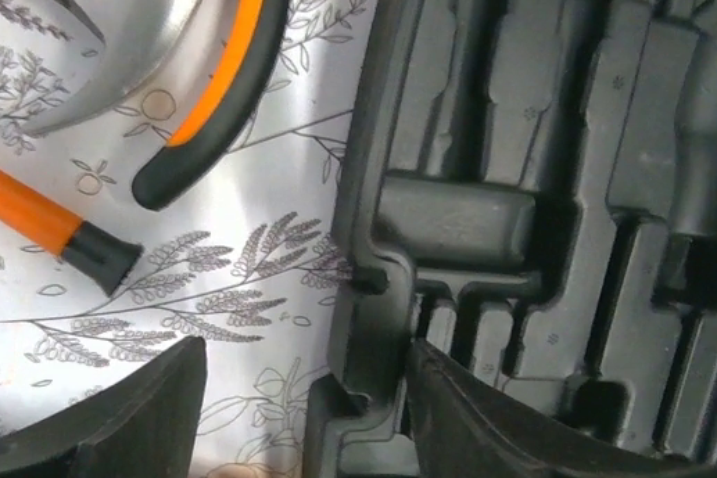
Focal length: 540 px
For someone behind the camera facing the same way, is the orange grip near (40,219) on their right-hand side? no
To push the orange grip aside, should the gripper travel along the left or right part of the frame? left
